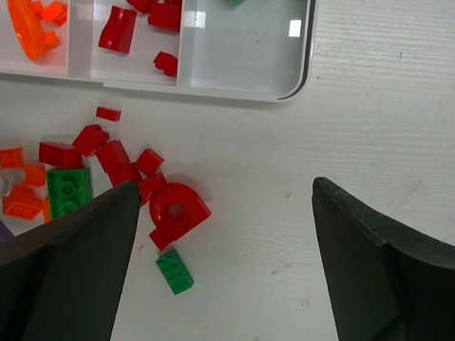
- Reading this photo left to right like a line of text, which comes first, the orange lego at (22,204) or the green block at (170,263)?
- The orange lego.
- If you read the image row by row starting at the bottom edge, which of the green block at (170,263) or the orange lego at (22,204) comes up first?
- The green block.
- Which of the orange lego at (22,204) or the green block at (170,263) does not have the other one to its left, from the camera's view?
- The orange lego.
